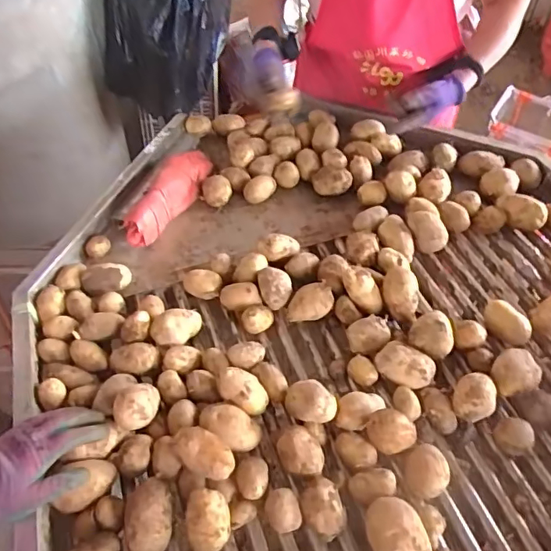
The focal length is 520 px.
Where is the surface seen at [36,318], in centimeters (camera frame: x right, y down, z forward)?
(-38.1, 6.8, 82.0)

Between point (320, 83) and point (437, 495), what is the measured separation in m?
0.862

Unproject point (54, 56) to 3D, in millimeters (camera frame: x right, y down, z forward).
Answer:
(-695, -687, 1619)

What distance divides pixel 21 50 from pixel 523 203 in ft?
4.719

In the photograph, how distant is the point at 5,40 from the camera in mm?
1460

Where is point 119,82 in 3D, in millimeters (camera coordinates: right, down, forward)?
(-553, -686, 1832)

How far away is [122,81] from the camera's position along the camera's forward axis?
1.830 m

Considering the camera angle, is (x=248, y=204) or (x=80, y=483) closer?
(x=80, y=483)

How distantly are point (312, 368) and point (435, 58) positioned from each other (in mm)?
719

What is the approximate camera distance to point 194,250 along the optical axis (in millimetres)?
952

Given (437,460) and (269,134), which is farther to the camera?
(269,134)

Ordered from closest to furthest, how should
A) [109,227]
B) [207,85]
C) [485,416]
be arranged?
1. [485,416]
2. [109,227]
3. [207,85]

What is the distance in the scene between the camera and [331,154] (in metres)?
1.071

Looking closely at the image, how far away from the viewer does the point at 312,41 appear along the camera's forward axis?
3.487 feet

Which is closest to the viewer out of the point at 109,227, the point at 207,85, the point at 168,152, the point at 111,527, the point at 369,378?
the point at 111,527

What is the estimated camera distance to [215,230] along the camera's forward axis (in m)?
0.990

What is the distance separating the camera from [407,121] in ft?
3.318

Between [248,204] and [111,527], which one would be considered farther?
[248,204]

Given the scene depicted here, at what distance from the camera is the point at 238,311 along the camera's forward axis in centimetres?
81.9

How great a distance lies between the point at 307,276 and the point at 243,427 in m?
0.288

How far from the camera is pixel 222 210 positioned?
1.026 metres

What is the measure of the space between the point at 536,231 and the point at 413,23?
1.544 feet

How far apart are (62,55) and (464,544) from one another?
1707mm
